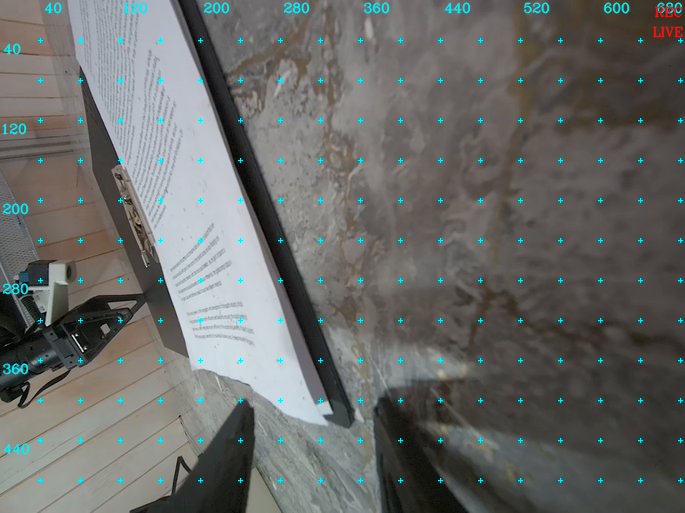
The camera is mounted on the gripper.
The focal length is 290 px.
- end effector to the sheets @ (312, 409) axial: 1.9 centimeters.
